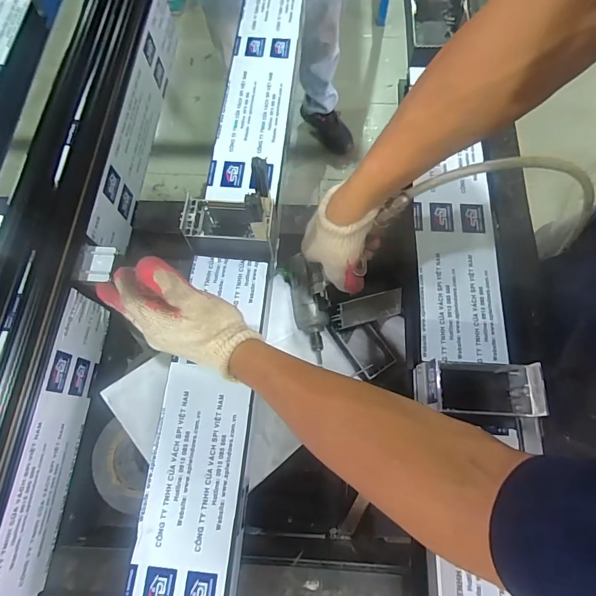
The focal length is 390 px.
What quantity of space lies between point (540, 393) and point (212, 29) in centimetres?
110.9

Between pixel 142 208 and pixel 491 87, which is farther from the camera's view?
pixel 142 208

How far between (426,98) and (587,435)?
351 millimetres

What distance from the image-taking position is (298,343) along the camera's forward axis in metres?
0.56

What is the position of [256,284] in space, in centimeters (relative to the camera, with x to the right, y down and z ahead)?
(-5.2, -1.7, 48.1)

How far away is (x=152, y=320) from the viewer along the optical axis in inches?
15.33

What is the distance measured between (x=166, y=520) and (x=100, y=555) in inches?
4.59

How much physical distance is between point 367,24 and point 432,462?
2.11m

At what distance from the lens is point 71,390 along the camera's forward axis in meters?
0.45

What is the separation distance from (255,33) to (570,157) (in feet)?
5.57

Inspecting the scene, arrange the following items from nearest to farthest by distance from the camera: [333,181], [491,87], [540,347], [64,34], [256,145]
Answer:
[491,87]
[540,347]
[256,145]
[64,34]
[333,181]

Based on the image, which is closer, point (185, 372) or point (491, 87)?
point (491, 87)

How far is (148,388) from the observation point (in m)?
0.50

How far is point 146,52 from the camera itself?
1.917 ft

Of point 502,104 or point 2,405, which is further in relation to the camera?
point 2,405

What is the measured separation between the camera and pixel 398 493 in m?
0.24

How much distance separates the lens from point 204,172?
5.165 ft

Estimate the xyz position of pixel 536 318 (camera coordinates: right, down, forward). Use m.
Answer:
(0.322, 0.028, 0.520)

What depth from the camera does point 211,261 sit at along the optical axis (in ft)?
1.62

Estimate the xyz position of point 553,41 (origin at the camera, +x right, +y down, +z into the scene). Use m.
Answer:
(0.175, -0.176, 0.264)

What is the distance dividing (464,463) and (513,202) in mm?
470

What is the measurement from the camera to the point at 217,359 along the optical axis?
0.39 meters

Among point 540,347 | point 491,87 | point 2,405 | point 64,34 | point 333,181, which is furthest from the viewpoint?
point 333,181
